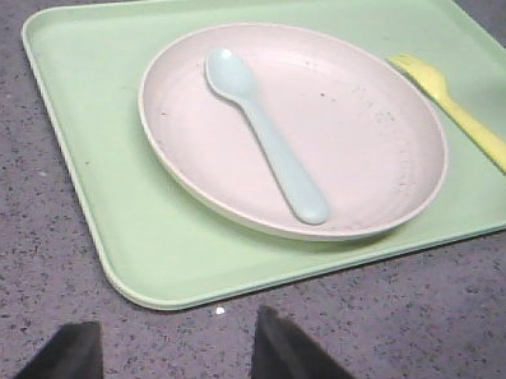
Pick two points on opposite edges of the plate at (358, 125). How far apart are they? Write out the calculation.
Real size ~ 19.3 cm
Opposite edges: (140, 86), (444, 177)
Size in pixels = sqrt((444 - 140)**2 + (177 - 86)**2) = 317 px
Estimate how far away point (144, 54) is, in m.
0.459
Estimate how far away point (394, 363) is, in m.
0.323
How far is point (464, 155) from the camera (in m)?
0.436
